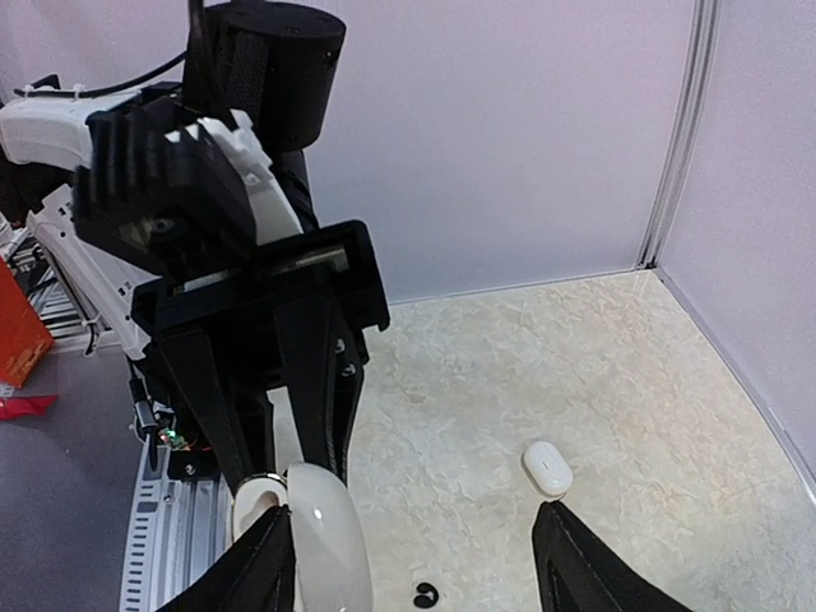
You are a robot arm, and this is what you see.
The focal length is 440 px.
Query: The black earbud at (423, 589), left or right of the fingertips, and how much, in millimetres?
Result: right: 13 mm
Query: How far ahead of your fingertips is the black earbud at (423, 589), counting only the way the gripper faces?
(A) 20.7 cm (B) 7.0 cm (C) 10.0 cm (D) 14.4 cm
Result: D
